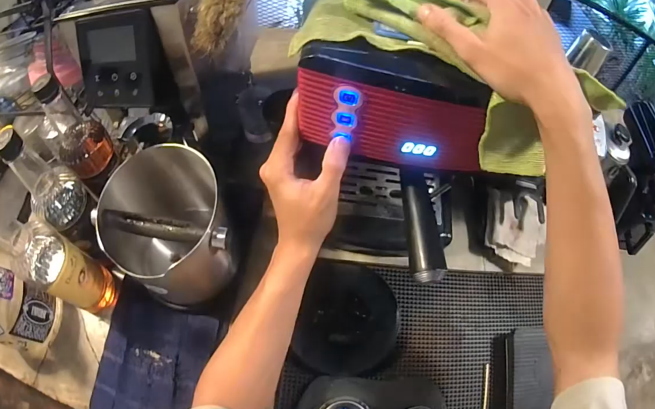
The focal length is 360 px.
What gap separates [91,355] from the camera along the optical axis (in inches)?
15.56

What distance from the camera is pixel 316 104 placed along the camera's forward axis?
29.0 cm

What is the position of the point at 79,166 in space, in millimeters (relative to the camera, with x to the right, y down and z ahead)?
(-301, -48, 354)

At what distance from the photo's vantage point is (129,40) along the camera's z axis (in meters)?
0.29

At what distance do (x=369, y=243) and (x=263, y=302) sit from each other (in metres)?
0.22

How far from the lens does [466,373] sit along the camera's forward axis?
1.411 feet

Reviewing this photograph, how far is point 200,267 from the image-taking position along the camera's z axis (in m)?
0.38

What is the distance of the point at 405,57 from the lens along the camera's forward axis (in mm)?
255

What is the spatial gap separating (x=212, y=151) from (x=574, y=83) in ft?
1.49

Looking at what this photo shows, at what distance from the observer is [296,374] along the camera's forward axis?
1.361 ft

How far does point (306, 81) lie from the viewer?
27.3cm

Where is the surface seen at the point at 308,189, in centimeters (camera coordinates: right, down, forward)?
(-1.7, -1.4, 32.2)

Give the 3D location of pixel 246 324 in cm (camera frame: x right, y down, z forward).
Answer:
(-8.2, 12.2, 34.3)

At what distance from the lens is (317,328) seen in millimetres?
453
